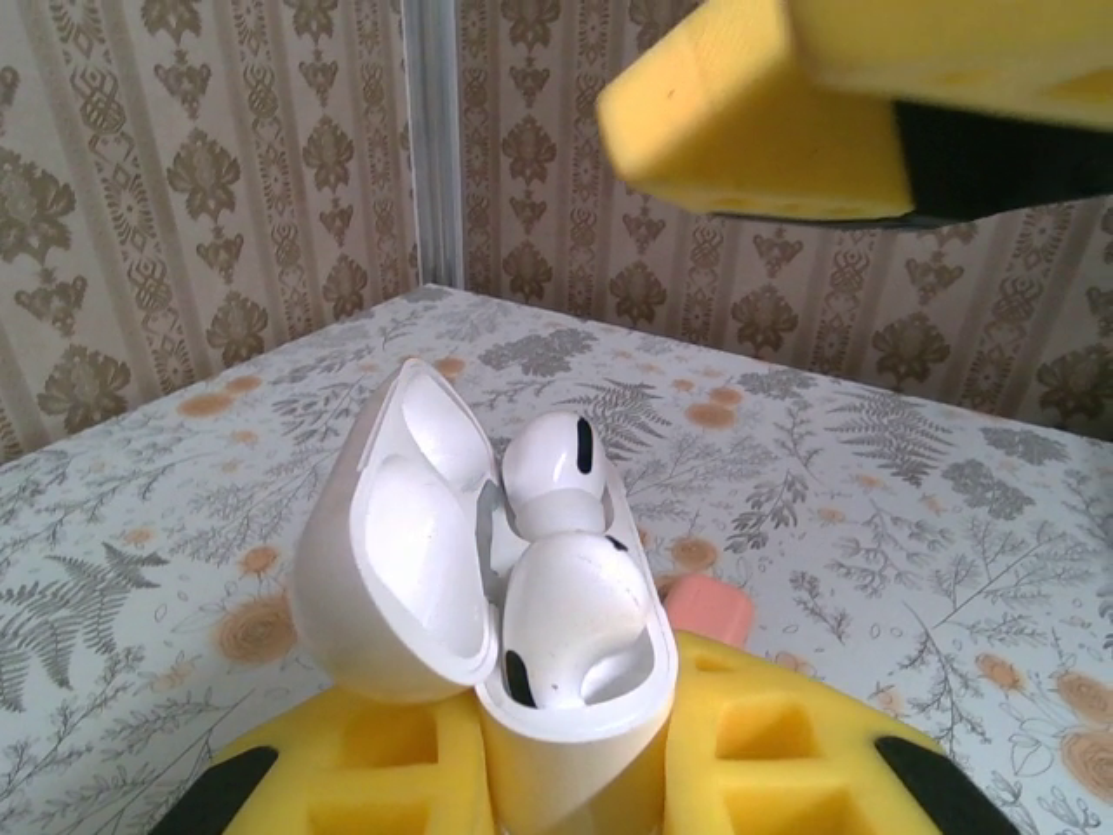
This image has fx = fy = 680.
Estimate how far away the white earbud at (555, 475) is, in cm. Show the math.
Physical size ≈ 1.4 cm
Opposite edges: (503, 475), (604, 475)
Apparent size = 604 - 503 = 101 px
Depth = focal length * physical size / apparent size = 680 * 1.4 / 101 = 9.4 cm
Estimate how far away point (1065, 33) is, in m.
0.05
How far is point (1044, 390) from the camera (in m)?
0.61
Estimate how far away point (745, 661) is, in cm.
7.6
